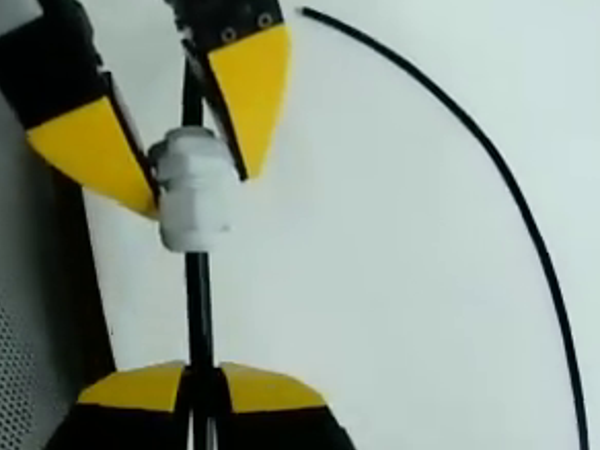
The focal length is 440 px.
Operator: am i right that pixel (561, 5) is further from camera than the white table at pixel (416, 255)
Robot: Yes
Operator: am i right that pixel (81, 208) is further from camera than pixel (72, 140)
Robot: Yes
Operator: am i right that pixel (171, 356) is further from camera than pixel (323, 286)
Robot: No
Operator: am i right that pixel (494, 235) is further from camera than pixel (467, 411)
Robot: Yes
Operator: Estimate, in the real 3D scene, the distance from pixel (467, 411) to the white table at pixel (416, 255). Give it in centimetres.
Robot: About 10.0 cm
Operator: Distance between pixel (72, 140) and pixel (561, 5) please
Give it in centimetres.
Robot: About 70.6 cm
